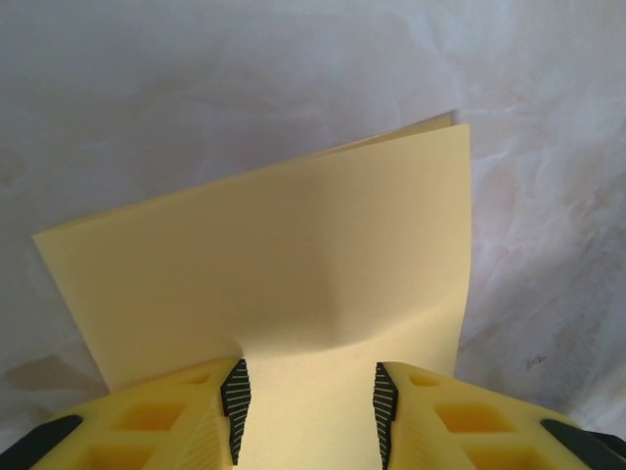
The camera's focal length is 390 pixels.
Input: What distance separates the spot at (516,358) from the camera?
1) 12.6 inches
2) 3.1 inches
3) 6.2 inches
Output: 3
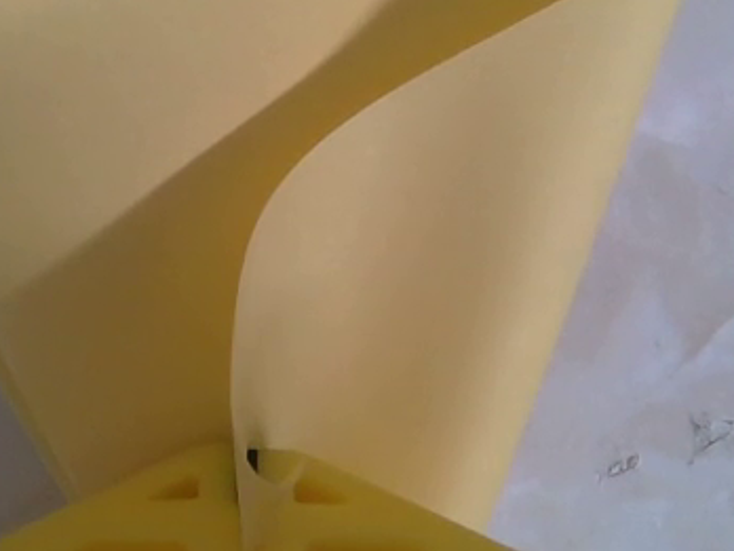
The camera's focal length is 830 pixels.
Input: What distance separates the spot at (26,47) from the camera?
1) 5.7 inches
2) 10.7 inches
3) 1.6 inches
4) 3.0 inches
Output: 4
